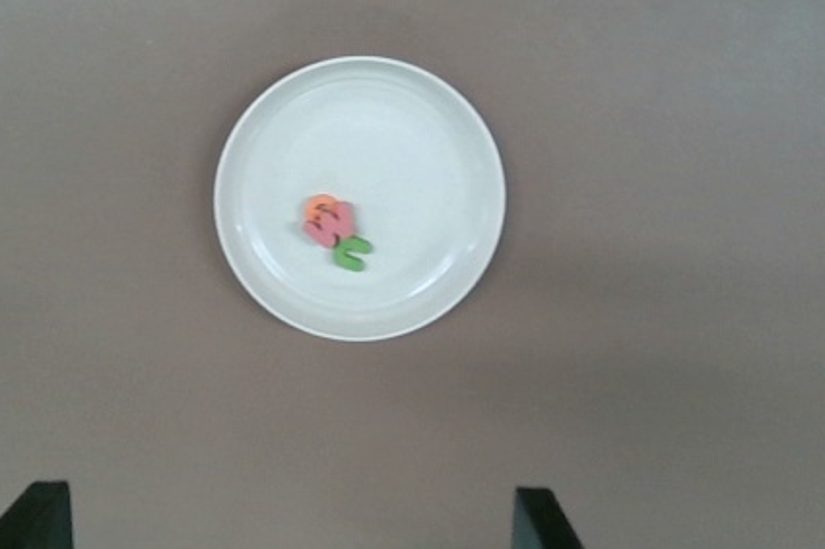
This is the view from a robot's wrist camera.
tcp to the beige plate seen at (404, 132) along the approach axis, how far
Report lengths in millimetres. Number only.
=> 371
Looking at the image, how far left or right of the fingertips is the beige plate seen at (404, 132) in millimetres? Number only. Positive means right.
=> 53
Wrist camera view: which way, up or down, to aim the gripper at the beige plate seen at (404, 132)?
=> up
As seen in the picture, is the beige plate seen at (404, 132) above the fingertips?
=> yes
